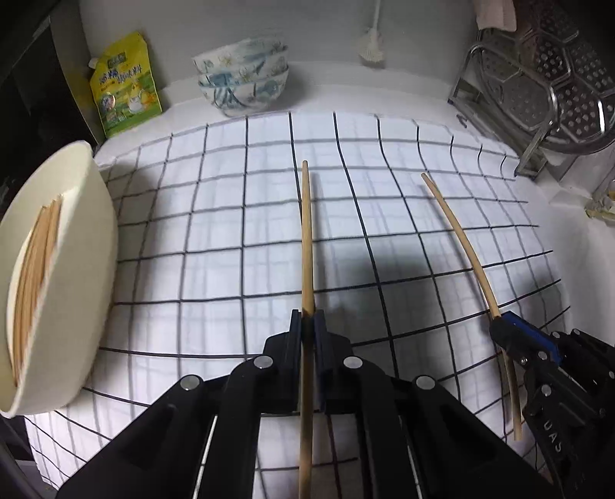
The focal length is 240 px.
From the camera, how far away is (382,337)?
14.3cm

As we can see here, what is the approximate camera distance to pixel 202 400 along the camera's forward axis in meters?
0.059

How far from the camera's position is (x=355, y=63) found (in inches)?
11.44

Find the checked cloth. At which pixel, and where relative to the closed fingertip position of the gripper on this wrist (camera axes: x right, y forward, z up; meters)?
(215,238), offset (-0.071, 0.043, 0.050)

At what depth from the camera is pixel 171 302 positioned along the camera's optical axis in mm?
148

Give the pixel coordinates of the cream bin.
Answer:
(77, 269)

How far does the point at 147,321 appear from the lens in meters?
0.141

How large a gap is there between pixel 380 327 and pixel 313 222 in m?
0.092

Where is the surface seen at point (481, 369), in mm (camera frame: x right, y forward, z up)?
(134, 129, -86)

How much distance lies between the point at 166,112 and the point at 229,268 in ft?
1.095

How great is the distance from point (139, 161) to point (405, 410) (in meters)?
0.324

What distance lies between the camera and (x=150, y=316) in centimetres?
14.2

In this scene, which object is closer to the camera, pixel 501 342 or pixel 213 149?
pixel 501 342

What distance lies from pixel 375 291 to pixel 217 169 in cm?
18.0

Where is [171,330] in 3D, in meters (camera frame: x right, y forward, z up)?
(-0.095, 0.140, -0.051)

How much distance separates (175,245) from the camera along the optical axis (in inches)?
6.69

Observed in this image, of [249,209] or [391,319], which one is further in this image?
[249,209]

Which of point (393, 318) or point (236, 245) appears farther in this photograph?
point (236, 245)

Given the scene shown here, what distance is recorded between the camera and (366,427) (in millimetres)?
48
